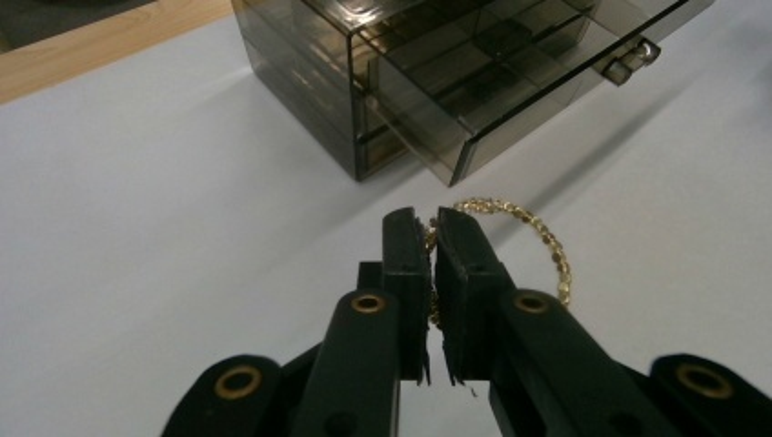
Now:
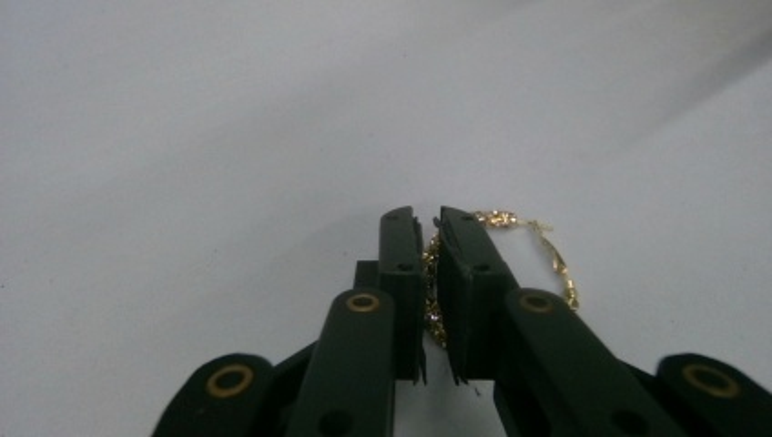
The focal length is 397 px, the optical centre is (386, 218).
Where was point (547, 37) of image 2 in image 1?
[342, 255]
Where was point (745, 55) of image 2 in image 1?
hidden
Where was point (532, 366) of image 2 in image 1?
on the gripper
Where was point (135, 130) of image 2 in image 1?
[42, 366]
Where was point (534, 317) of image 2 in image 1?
on the gripper
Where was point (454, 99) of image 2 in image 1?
[275, 313]
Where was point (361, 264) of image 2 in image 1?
on the gripper
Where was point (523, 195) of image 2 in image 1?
hidden
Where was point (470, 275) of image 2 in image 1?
on the gripper
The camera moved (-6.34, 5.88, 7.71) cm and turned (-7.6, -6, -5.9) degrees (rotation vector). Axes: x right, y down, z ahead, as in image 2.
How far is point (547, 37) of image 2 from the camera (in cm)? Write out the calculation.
Same point in image 1: (342, 255)
Lens distortion: small
Corrected for the turn = (342, 255) rotated by (7.6, 6, 5.9) degrees = (383, 200)
Parallax in x = 383 - 547 = -164 px
Pixels from centre = 383 - 386 = -3 px
Depth = (focal length * move right - pixels from centre * move ahead) / parallax = (397 * (-6.34) - (-3) * 7.71) / (-164) = (-2516.98 - (-23.13)) / (-164) = -2493.85 / (-164) = 15.2 cm
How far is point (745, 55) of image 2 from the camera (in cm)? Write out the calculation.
Same point in image 1: hidden, so can't triangulate
Estimated depth: about 14.5 cm
